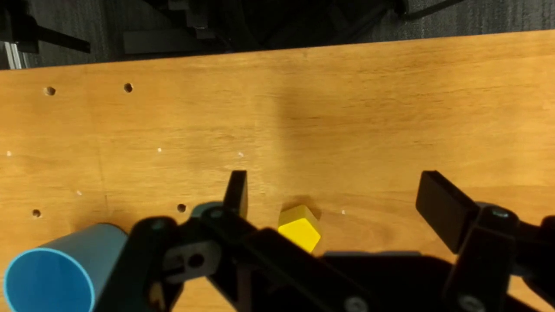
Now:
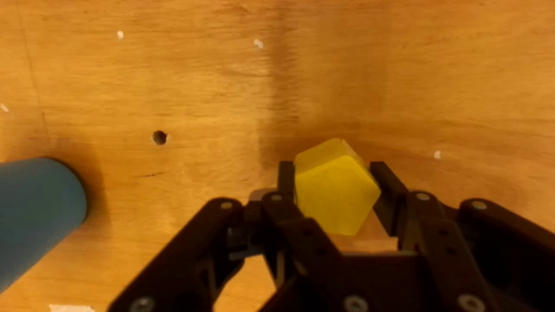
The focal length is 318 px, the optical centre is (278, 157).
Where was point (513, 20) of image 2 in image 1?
[371, 142]
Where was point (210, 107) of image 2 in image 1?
[213, 189]
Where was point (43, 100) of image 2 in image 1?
[106, 187]
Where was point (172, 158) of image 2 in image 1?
hidden
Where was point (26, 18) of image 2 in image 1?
[100, 140]
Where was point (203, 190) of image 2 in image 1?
hidden
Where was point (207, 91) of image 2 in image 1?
[211, 180]
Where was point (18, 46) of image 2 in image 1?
[93, 156]
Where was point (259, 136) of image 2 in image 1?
hidden
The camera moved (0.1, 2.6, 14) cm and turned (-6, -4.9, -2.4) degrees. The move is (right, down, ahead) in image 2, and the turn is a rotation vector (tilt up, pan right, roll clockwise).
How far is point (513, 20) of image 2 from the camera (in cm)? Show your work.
Match in image 1: (371, 142)
Lens distortion: small
Corrected for the turn = (371, 142) rotated by (6, 4.9, 2.4) degrees = (404, 112)
Shift in x = 404 - 513 = -109 px
Pixels from centre = 404 - 278 = 126 px
Depth = (focal length * move right - pixels from centre * move ahead) / shift = (318 * 0.1 - 126 * 14) / (-109) = (31.8 - 1764) / (-109) = -1732.2 / (-109) = 15.9 cm
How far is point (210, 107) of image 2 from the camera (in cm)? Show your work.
Match in image 1: (213, 189)
Lens distortion: small
Corrected for the turn = (213, 189) rotated by (6, 4.9, 2.4) degrees = (241, 153)
Shift in y = 153 - 107 = 46 px
Pixels from centre = 153 - 157 = -4 px
Depth = (focal length * move down - pixels from centre * move ahead) / shift = (318 * 2.6 - (-4) * 14) / 46 = (826.8 - (-56)) / 46 = 882.8 / 46 = 19.2 cm
